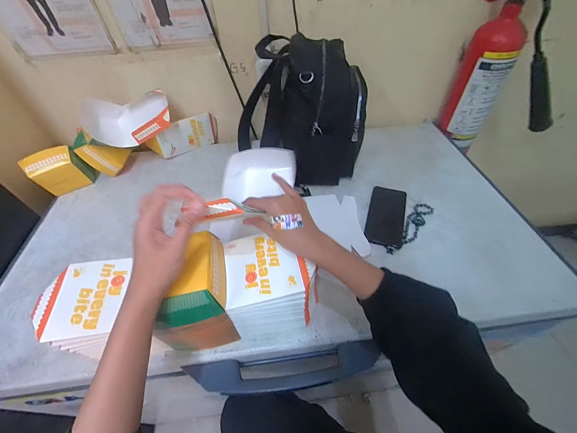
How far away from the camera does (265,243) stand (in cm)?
38.9

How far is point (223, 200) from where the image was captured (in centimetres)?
30.4

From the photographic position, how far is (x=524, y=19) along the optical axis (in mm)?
589

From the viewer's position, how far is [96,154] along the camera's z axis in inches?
25.59

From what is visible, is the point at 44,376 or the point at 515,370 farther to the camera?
the point at 515,370

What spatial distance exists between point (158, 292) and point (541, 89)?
0.880 meters

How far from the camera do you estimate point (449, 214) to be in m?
0.563

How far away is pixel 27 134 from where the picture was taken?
2.280 ft

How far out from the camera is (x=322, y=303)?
45.4cm

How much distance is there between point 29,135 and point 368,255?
3.039 feet

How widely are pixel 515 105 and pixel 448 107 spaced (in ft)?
0.579

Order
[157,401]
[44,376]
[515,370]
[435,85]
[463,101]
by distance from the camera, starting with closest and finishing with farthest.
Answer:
[44,376] → [515,370] → [463,101] → [435,85] → [157,401]

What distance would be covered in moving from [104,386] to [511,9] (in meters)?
1.036

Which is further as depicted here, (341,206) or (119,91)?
(119,91)

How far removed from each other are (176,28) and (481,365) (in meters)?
0.846

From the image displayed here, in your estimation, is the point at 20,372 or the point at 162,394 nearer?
the point at 20,372

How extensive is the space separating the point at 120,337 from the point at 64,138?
0.765 meters

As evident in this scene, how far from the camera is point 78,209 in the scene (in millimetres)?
631

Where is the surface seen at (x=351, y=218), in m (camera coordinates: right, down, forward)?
(0.135, 0.005, 0.557)

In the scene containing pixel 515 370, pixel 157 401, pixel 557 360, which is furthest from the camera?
pixel 157 401

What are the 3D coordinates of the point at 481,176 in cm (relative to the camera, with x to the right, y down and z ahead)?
(48.5, -10.0, 64.7)

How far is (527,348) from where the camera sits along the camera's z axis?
1.855 feet

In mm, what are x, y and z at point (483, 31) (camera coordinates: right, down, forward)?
(542, -514, 717)
